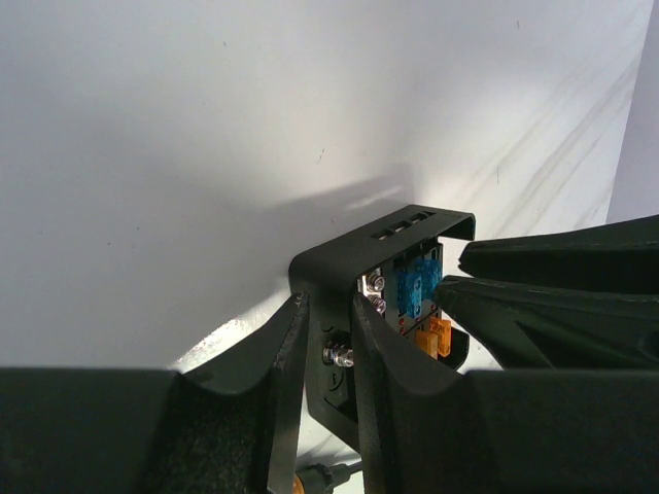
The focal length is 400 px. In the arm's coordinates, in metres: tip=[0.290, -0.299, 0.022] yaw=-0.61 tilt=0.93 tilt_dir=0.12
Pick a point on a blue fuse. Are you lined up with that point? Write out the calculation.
Blue fuse: at (410, 285)
Going straight down, the gripper lands at: (312, 297)
Gap right in the image ≈ 0.040 m
Gap up in the image ≈ -0.003 m
Image right, in the arm's axes = (cos(yaw), sin(yaw)) = (cos(-0.61), sin(-0.61)) = (0.820, -0.573)
Image up, in the arm's axes = (-sin(yaw), cos(yaw)) = (0.573, 0.820)
Move = gap right × image right + gap up × image up = 0.040 × (0.820, -0.573) + (-0.003) × (0.573, 0.820) = (0.031, -0.025) m
New position = tip + move = (0.290, -0.299) + (0.031, -0.025) = (0.321, -0.324) m
Distance to move = √(0.031² + (-0.025)²) = 0.040 m
Lined up (within 0.02 m)? 0.040 ≥ 0.02, so no
